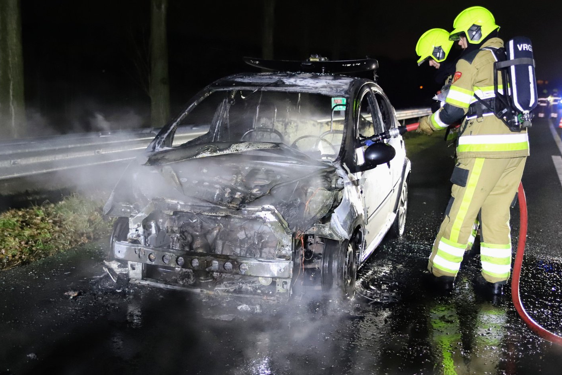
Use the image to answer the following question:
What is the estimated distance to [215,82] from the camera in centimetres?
554

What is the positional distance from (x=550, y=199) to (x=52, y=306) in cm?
744

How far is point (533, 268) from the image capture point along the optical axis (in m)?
5.48

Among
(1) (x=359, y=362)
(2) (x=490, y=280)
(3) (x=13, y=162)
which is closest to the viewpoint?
(1) (x=359, y=362)

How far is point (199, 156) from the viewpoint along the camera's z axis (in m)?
4.35

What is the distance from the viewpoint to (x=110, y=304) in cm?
428

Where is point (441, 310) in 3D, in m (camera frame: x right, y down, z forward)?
(1.23, 0.94, 4.36)

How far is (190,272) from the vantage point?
4.09m

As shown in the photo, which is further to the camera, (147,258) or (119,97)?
(119,97)

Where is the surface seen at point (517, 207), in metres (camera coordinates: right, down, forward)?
(3.43, 0.29, 8.26)

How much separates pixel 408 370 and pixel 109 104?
25140mm

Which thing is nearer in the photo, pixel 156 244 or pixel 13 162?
pixel 156 244

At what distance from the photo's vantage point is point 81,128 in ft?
69.1

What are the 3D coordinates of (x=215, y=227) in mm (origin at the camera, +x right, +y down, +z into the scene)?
(-483, 296, 4251)

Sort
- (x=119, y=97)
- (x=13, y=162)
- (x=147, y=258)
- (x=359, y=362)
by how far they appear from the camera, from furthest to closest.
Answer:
(x=119, y=97) → (x=13, y=162) → (x=147, y=258) → (x=359, y=362)

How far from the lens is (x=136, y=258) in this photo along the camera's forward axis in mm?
4090

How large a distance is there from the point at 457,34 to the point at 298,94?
1.61 meters

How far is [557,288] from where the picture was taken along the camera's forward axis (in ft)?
16.1

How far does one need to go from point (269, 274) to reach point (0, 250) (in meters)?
2.91

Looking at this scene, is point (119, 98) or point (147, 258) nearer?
point (147, 258)

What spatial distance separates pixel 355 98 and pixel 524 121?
139cm

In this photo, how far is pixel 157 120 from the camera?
42.2 ft

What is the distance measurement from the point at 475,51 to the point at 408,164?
2.34m
